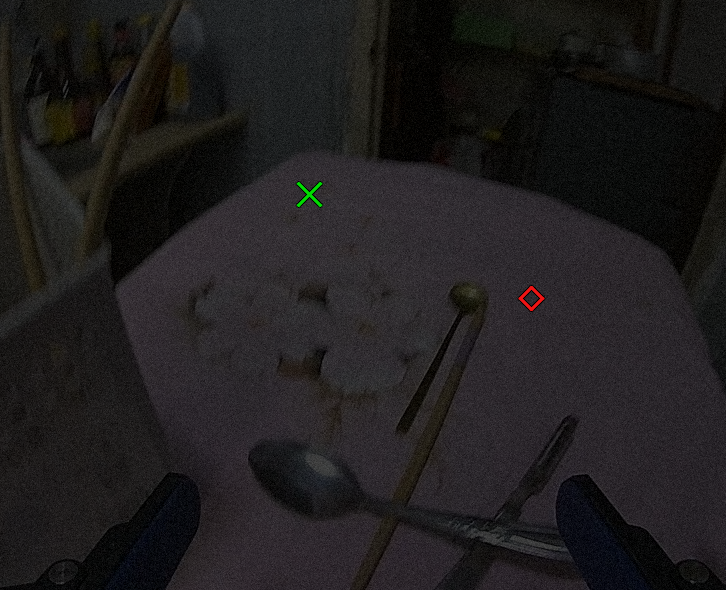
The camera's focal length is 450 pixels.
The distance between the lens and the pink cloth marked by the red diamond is 336 millimetres.
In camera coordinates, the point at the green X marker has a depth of 444 millimetres.
